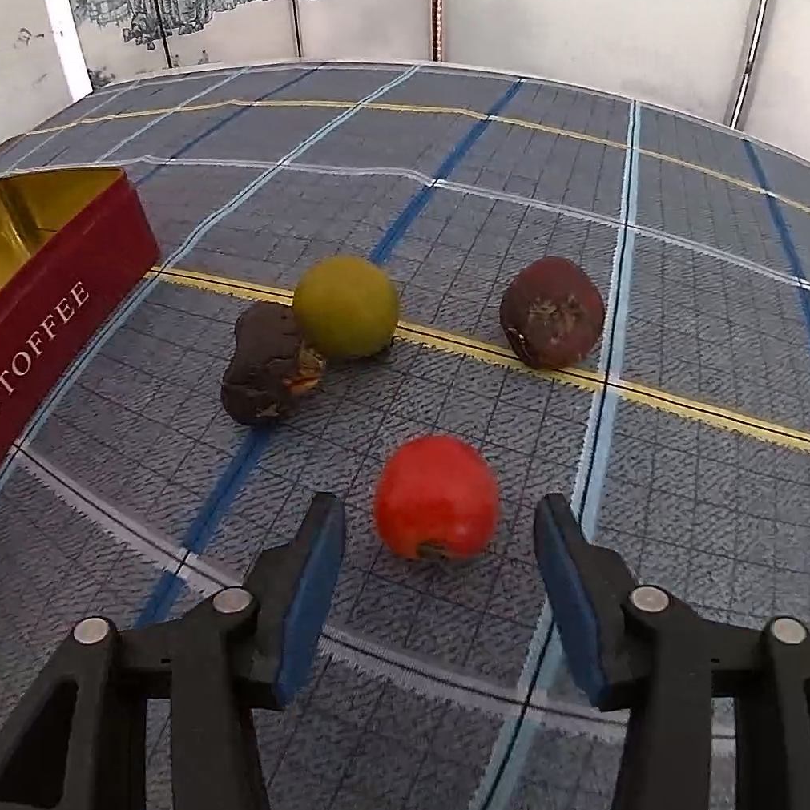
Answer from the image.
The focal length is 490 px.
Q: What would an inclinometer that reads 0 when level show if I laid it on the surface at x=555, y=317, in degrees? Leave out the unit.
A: 44
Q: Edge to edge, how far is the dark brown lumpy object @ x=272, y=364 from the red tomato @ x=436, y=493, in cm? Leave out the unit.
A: 3.8
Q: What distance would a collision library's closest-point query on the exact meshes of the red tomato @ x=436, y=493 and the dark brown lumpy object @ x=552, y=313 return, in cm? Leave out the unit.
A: 4.9
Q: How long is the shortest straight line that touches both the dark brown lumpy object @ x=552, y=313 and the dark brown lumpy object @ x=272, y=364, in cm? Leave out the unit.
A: 5.9
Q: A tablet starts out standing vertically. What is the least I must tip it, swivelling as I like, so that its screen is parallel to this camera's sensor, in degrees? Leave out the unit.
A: 54
